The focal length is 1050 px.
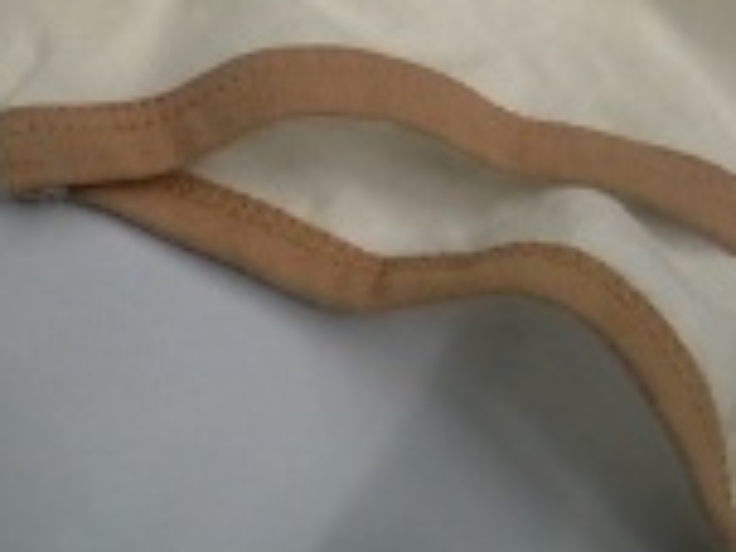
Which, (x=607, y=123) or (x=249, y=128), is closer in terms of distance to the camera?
(x=249, y=128)

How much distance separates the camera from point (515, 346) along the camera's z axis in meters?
0.148

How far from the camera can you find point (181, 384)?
0.129m

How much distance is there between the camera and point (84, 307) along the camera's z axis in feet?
0.425

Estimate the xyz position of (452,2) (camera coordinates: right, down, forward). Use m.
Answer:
(0.012, -0.041, 0.163)

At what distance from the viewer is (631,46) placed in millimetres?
169

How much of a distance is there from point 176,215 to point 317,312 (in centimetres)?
2.3

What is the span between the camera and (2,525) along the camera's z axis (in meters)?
0.114

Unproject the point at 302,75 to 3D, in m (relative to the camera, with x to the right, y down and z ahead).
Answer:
(-0.009, -0.026, 0.138)

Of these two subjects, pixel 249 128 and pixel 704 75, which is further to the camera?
pixel 704 75

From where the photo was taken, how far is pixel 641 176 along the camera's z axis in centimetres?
14.7

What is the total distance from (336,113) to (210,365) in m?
0.036

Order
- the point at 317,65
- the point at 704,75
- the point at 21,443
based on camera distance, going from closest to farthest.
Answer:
the point at 21,443 → the point at 317,65 → the point at 704,75

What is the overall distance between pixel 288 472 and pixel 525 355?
38mm

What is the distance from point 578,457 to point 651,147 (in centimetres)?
4.3

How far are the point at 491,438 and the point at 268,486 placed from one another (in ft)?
0.100

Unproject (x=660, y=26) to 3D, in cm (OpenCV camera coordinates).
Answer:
(4.4, -3.8, 17.3)

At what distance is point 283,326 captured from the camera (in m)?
0.138

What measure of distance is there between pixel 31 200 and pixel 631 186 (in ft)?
0.257

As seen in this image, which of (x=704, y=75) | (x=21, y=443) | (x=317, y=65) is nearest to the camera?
(x=21, y=443)

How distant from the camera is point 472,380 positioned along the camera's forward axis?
0.144 meters

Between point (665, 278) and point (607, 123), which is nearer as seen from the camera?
point (665, 278)

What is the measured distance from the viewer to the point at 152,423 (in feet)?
0.412
